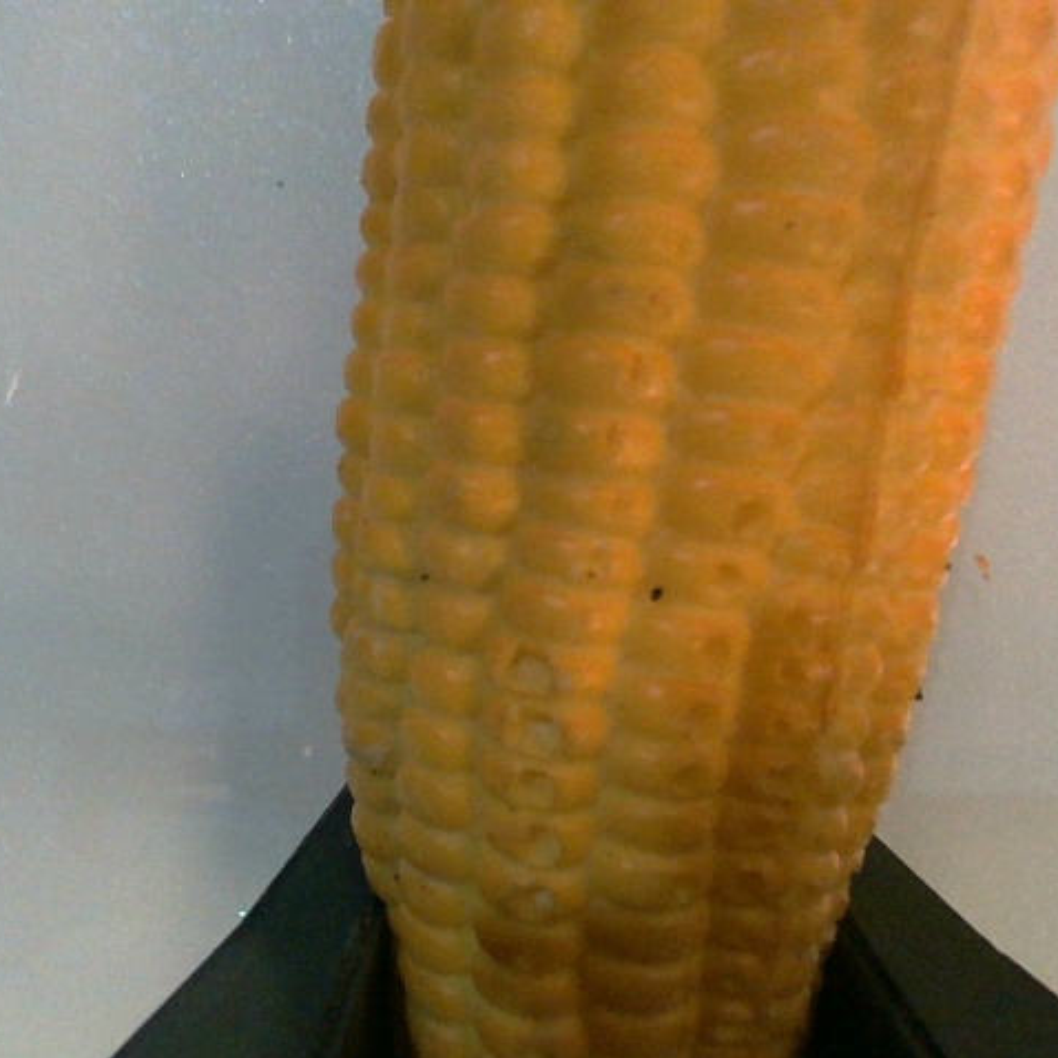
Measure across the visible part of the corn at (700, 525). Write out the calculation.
True size ≈ 4.4 cm
Edge pixels: (343, 491), (951, 550)
Size in pixels = √((951 − 343)² + (550 − 491)²) = 611 px
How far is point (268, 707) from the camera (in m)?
0.114
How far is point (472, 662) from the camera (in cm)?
6.1
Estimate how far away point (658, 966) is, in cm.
6.1
